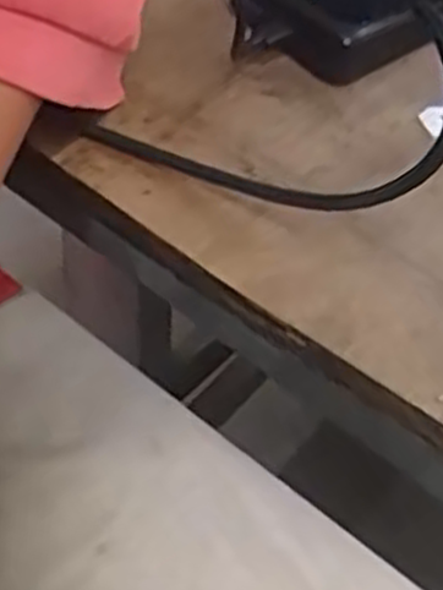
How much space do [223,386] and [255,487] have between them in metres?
0.097

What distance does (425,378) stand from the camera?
1.026ft

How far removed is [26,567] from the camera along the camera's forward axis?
0.276 m

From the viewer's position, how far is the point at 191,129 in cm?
37.1

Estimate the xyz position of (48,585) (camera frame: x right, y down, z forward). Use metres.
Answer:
(-0.050, 0.083, 0.274)

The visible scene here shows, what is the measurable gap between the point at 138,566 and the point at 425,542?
0.465 ft

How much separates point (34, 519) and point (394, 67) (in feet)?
0.819

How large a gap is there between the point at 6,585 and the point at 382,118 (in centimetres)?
23.6

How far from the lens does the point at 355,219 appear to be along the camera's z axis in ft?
1.158

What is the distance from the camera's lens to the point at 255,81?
395mm

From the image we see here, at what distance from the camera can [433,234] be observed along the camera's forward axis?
0.359 metres

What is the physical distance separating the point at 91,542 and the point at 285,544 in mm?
60

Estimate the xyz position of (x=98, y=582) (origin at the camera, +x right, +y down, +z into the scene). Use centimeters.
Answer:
(-3.5, 8.2, 27.6)

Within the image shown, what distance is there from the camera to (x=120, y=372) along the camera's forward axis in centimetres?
33.7

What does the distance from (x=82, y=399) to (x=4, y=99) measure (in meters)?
0.103

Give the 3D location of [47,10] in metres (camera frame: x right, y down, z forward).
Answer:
(-0.056, -0.091, 0.294)

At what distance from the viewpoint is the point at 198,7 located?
16.79 inches

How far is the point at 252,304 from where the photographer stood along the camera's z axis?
32.3 cm
